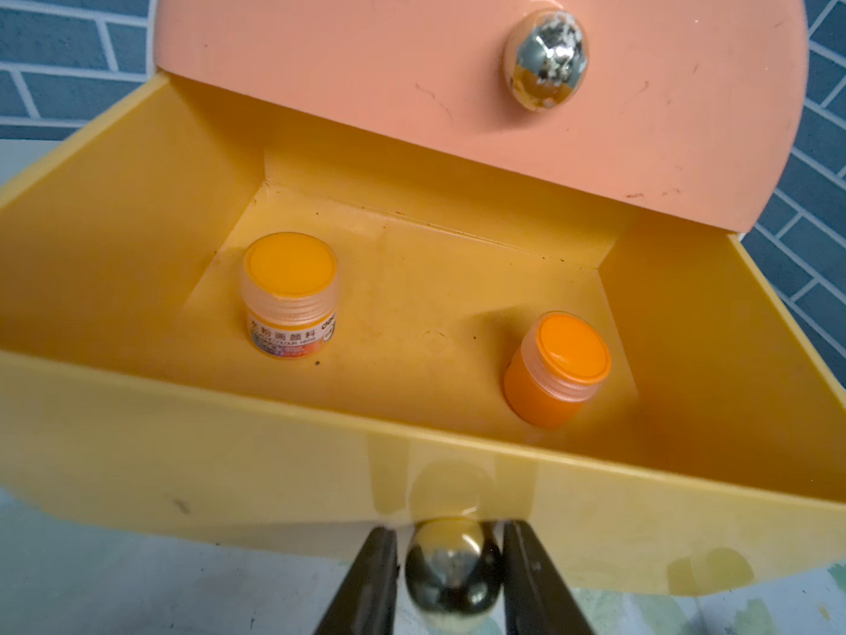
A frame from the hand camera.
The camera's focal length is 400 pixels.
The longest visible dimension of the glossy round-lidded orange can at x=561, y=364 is 4.3 cm.
